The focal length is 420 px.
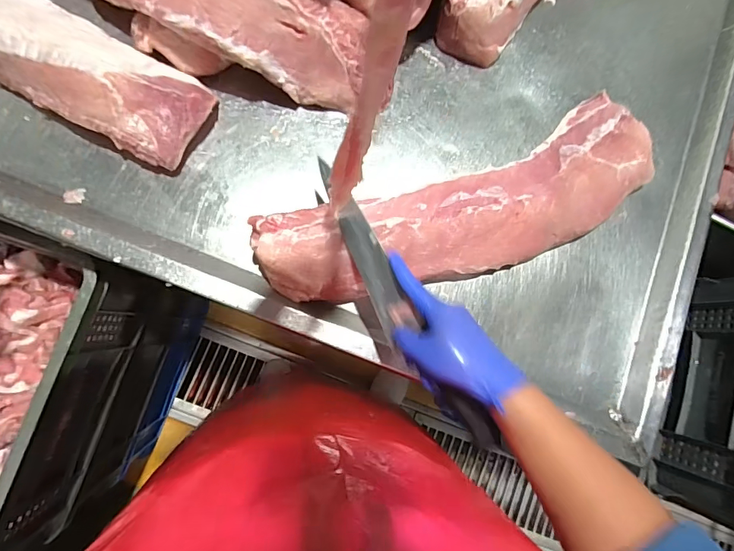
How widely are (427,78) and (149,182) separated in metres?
0.408

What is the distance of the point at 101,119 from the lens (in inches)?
19.43

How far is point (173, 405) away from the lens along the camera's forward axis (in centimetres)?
125.5

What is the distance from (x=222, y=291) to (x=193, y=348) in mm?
853

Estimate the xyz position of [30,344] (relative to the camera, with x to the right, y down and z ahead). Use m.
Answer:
(-0.551, 0.113, 0.694)

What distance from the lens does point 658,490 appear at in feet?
3.010

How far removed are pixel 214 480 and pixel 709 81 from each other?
33.77 inches

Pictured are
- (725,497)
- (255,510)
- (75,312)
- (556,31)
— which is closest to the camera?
(255,510)

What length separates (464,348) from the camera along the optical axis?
401mm

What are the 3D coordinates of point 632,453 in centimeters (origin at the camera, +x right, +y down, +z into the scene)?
(34.6, 23.1, 55.1)

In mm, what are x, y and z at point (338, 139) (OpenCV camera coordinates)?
(-39, -189, 587)

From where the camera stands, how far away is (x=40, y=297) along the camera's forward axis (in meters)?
0.705

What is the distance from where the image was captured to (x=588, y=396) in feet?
1.895

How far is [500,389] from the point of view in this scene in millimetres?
383

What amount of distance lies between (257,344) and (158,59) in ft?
2.972

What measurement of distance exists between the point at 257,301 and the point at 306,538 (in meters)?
0.305

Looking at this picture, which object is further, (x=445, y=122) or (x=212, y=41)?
(x=445, y=122)

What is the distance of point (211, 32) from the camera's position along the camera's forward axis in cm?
49.1

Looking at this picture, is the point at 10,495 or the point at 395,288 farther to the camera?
the point at 10,495

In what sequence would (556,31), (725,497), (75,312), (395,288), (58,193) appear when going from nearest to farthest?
(395,288), (58,193), (75,312), (556,31), (725,497)

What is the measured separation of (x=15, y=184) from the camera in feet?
1.651

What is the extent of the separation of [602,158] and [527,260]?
17.3 centimetres

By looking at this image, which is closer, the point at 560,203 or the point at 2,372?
the point at 560,203
